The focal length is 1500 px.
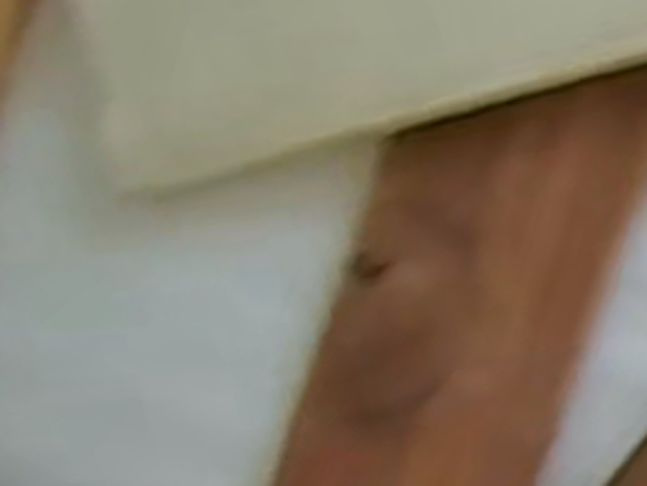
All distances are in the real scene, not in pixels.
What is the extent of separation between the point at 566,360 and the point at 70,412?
155mm

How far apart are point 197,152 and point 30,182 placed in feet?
0.170

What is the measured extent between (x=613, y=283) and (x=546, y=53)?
7.5cm

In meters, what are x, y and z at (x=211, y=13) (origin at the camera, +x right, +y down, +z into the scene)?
(-0.034, -0.072, 0.490)

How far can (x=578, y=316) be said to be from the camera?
465mm

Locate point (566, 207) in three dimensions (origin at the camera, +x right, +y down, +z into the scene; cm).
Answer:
(7.5, -1.1, 46.3)

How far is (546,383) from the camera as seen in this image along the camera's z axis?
465mm

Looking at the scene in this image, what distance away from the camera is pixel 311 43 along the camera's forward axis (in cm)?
48.6

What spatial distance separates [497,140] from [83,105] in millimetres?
131

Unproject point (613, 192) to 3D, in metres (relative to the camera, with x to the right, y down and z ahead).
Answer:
(0.090, -0.016, 0.462)

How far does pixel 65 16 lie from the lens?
0.500 m

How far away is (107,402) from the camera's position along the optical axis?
1.573 feet

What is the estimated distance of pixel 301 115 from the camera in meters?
0.488

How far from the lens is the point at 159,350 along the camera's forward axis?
1.589 feet

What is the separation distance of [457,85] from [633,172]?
0.205ft

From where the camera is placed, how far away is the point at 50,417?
477 mm

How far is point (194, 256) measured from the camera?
48.6 centimetres
